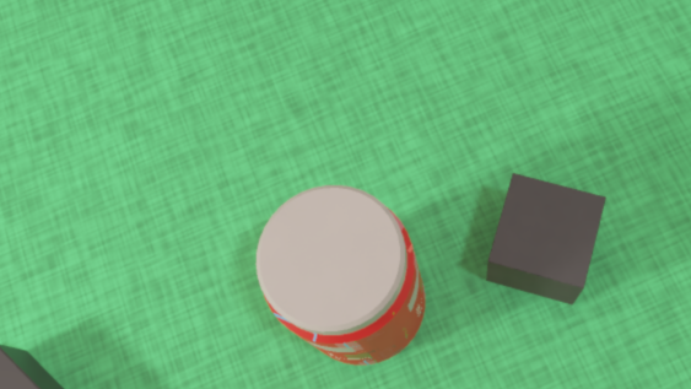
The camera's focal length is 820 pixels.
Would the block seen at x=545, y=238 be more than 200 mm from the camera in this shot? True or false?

true

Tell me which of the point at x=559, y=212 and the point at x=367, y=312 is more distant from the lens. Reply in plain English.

The point at x=559, y=212 is further away.

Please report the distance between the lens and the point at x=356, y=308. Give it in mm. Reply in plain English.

It's 350 mm away.

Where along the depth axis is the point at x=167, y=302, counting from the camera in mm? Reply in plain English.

Estimated at 489 mm.

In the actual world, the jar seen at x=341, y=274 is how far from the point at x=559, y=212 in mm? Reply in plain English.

Around 131 mm, point to point.

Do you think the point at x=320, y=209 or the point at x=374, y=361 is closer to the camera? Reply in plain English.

The closer one is the point at x=320, y=209.

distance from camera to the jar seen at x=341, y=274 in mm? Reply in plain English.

Its depth is about 356 mm.

